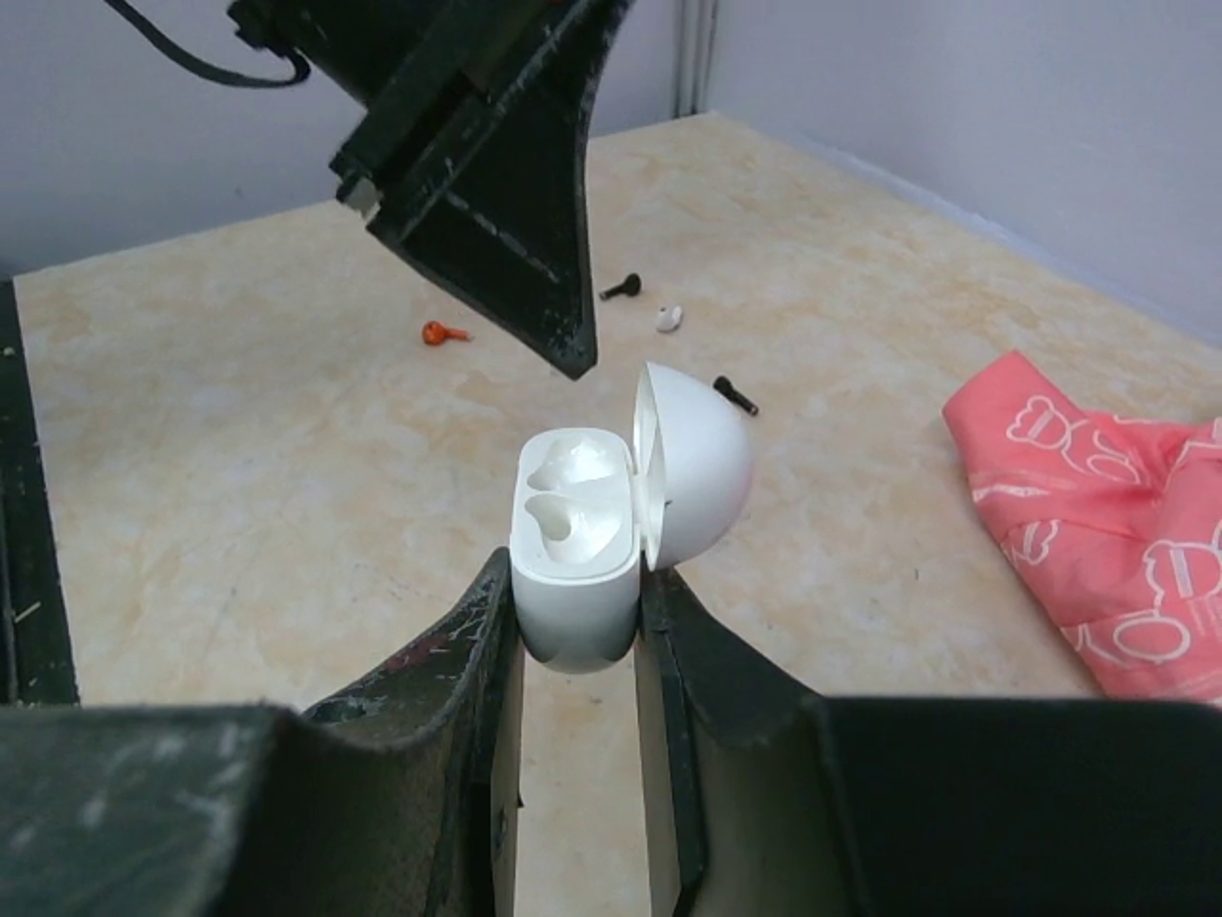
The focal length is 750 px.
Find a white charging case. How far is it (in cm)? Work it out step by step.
Pixel: (600, 505)
Endpoints: (518, 618), (709, 387)
Size in the image = sqrt((709 - 518)^2 + (618 - 387)^2) = 300 px
Real size ≈ 4.7 cm
Depth = focal length * real size / size in the image = 750 * 4.7 / 300 = 11.8 cm
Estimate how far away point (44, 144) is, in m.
0.595
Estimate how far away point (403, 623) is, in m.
0.349
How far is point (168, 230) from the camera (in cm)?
67.7
